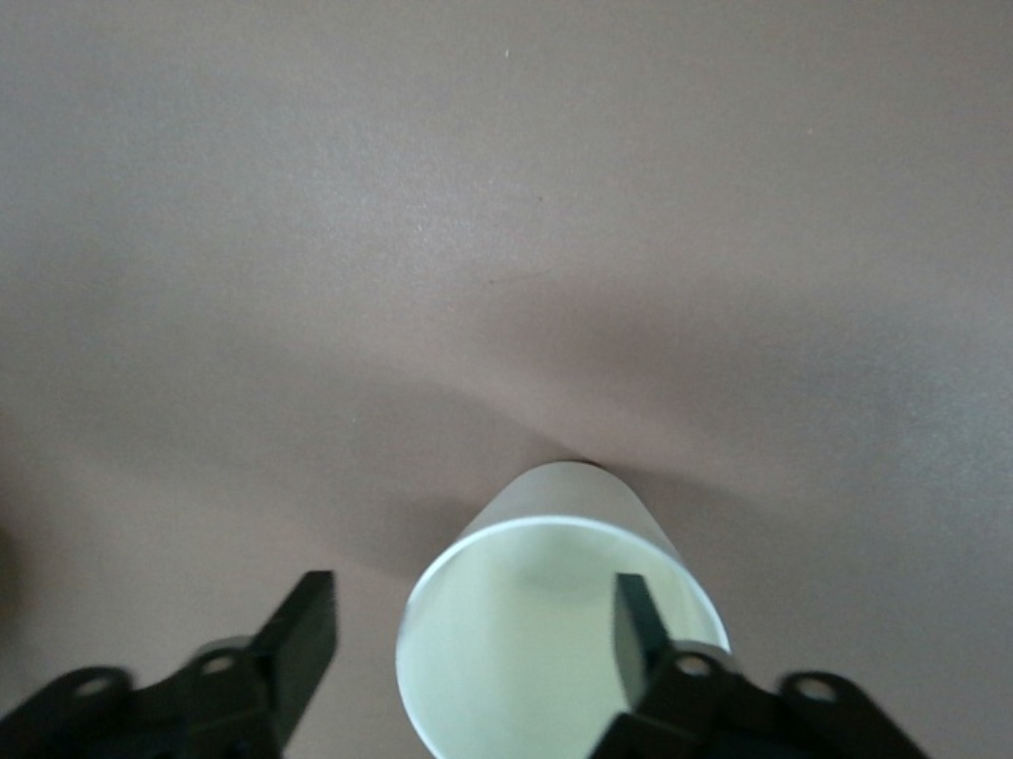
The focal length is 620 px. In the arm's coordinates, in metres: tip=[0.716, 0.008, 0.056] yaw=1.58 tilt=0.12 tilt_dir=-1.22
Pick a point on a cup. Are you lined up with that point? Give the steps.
Cup: at (508, 675)
Going straight down, the gripper lands at: (501, 535)
Error right in the image ~ 0.008 m
Error up in the image ~ -0.027 m
Image right, in the arm's axes = (cos(yaw), sin(yaw)) = (cos(1.58), sin(1.58)) = (-0.009, 1.000)
Image up, in the arm's axes = (-sin(yaw), cos(yaw)) = (-1.000, -0.009)
Move = error right * image right + error up * image up = 0.008 * (-0.009, 1.000) + (-0.027) * (-1.000, -0.009) = (0.027, 0.008) m
Target = tip + move = (0.716, 0.008) + (0.027, 0.008) = (0.743, 0.016) m
Distance to move = sqrt(0.027**2 + 0.008**2) = 0.028 m
Lined up (within 0.02 m)? 0.028 >= 0.02, so no
